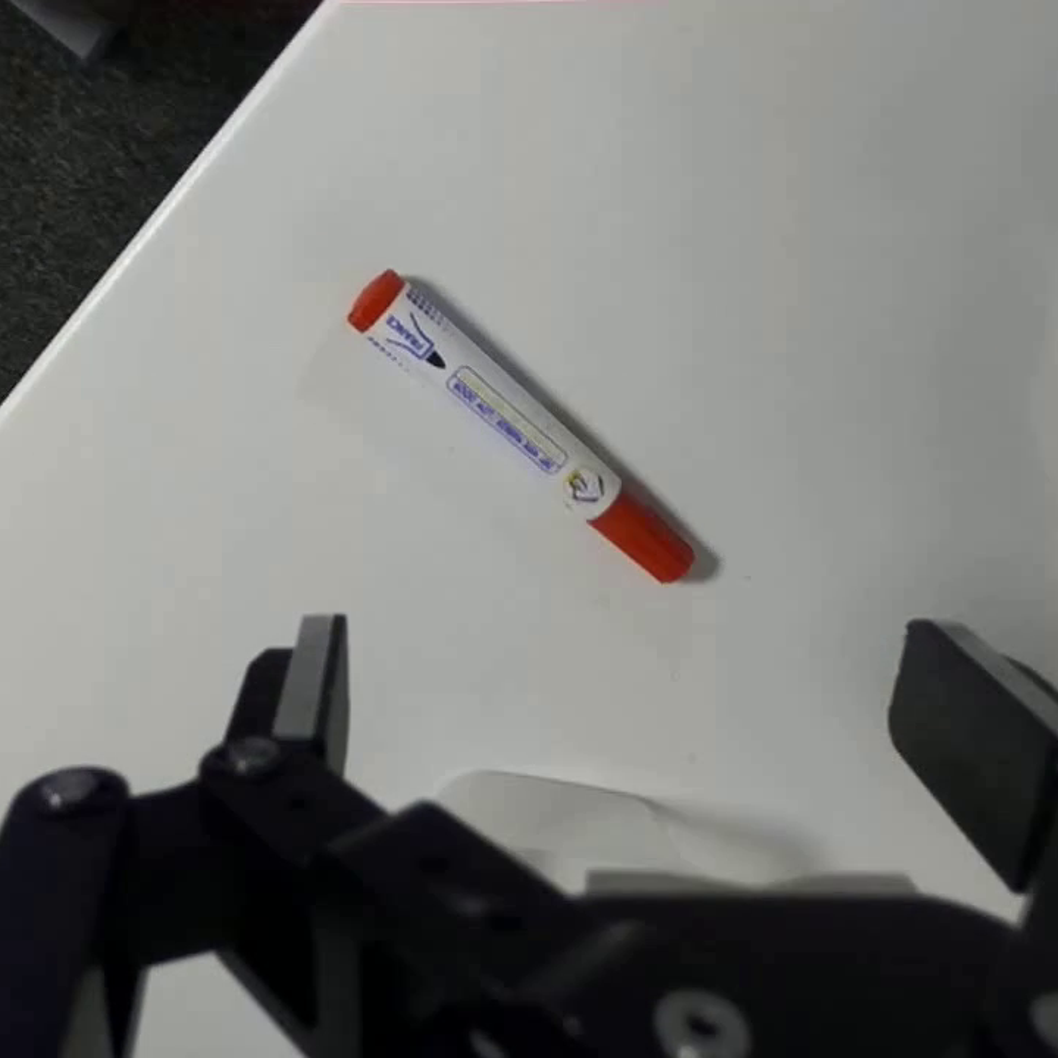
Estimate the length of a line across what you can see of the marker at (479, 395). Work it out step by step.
Actual span ≈ 13.5 cm
Edges: (366, 288), (674, 580)
Span in pixels = √((674 − 366)² + (580 − 288)²) = 424 px
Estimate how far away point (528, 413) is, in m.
0.327
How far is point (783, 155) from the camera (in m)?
0.304
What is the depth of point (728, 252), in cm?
31.4
